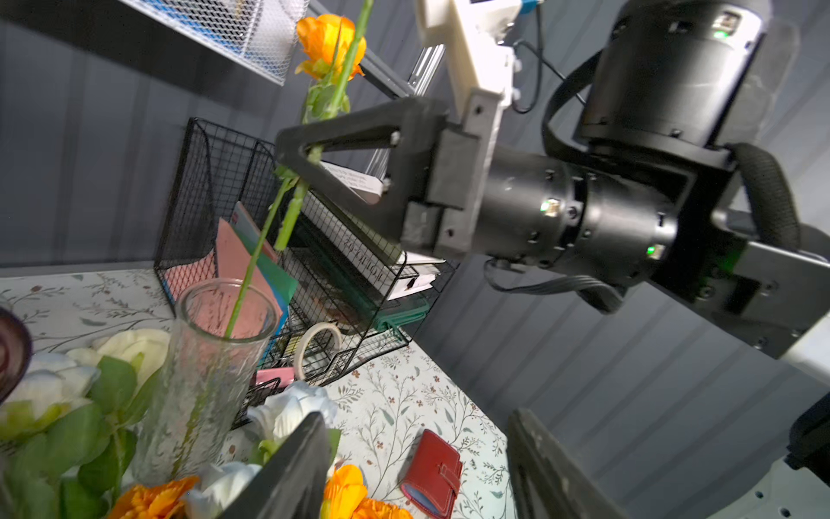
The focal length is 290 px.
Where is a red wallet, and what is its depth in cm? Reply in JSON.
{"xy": [430, 485], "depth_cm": 40.5}
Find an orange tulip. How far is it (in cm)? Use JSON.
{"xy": [318, 31], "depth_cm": 29.0}
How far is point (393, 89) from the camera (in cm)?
64.5
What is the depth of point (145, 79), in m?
0.37
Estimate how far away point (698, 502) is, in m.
0.50
